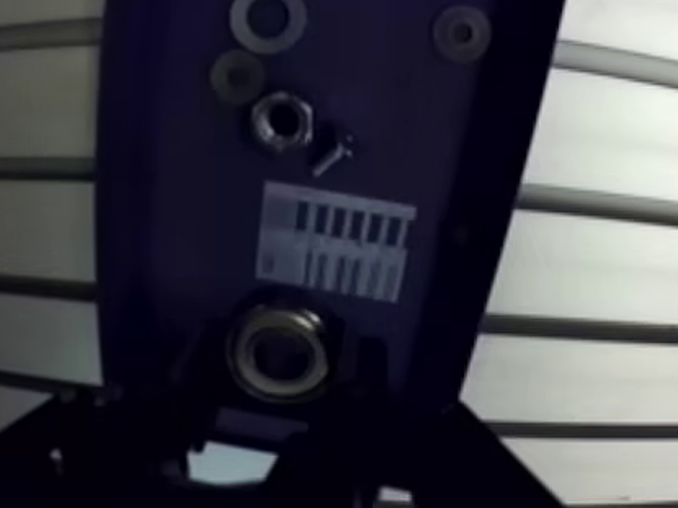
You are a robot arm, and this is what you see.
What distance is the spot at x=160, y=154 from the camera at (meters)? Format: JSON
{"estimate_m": 0.203}

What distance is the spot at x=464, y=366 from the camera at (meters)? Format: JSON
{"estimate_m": 0.197}

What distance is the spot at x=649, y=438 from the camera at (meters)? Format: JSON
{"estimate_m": 0.244}

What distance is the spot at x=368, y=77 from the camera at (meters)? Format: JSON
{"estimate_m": 0.187}

